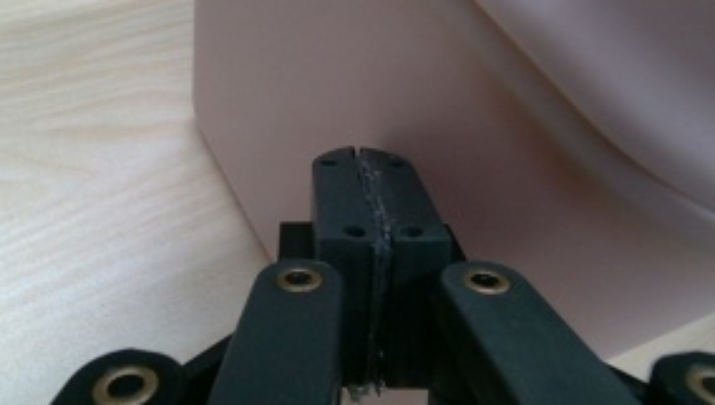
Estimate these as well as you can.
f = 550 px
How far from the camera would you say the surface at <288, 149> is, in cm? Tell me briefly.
Somewhere near 15.0 centimeters.
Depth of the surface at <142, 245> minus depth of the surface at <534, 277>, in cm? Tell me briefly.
My estimate is 8.6 centimeters.
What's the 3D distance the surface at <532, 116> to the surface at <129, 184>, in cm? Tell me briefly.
Close to 15.1 centimeters.
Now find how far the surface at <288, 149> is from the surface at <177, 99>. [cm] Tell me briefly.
8.5 centimeters
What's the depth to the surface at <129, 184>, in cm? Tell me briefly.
About 18.5 centimeters.
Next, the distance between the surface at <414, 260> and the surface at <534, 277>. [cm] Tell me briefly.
Estimated: 2.1 centimeters.
